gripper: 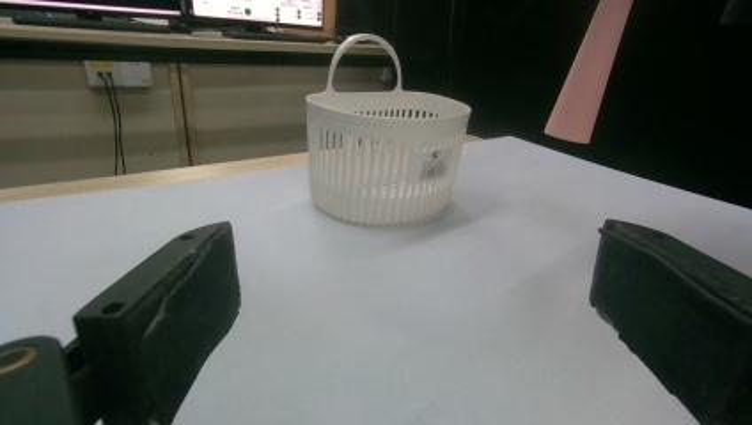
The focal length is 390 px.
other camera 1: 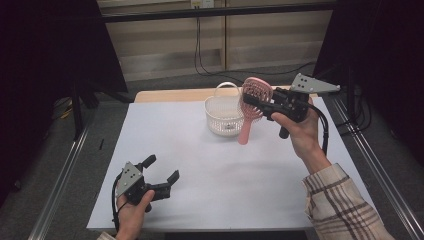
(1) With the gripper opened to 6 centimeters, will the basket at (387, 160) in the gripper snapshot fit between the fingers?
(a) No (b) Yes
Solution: a
